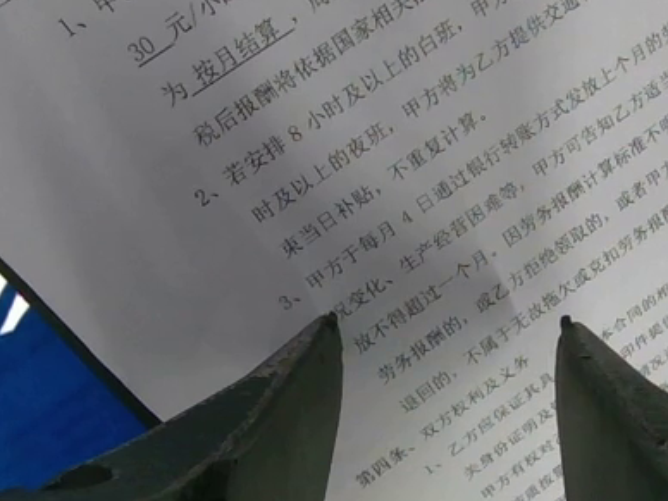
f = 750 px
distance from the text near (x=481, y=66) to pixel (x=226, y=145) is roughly 5.1 centimeters
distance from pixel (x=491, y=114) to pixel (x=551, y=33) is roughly 2.0 centimeters
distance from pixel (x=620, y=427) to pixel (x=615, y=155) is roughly 8.2 centimeters
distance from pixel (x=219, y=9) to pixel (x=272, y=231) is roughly 4.1 centimeters
